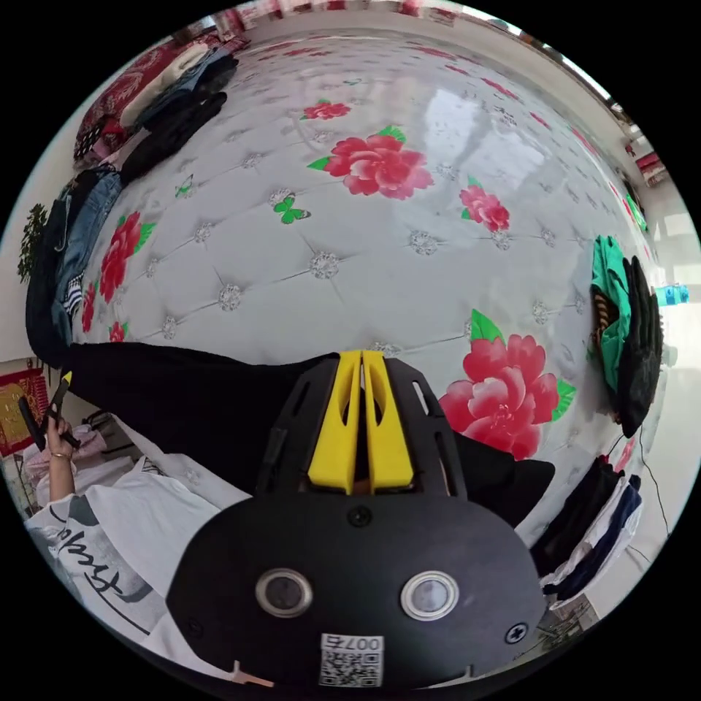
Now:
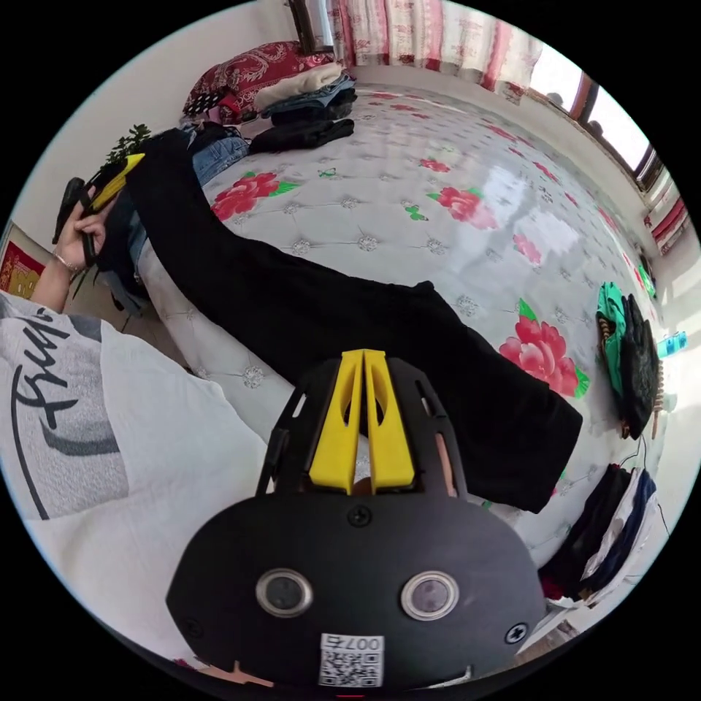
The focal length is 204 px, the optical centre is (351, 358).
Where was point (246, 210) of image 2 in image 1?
[121, 282]
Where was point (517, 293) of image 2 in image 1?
[469, 303]
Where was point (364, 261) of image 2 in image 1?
[231, 330]
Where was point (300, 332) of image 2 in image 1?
[202, 440]
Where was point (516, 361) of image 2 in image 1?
[464, 410]
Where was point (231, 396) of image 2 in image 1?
[187, 490]
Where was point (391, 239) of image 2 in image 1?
[258, 278]
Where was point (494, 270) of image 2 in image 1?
[429, 272]
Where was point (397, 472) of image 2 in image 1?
on the gripper
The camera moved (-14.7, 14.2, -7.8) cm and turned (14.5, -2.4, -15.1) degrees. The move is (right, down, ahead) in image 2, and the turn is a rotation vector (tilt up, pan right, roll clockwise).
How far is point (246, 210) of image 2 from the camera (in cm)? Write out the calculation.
Match in image 1: (121, 282)
Lens distortion: too large to triangulate
Depth by eye ~ 35.8 cm
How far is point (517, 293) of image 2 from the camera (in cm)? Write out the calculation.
Match in image 1: (469, 303)
Lens distortion: too large to triangulate
Depth by eye ~ 28.6 cm
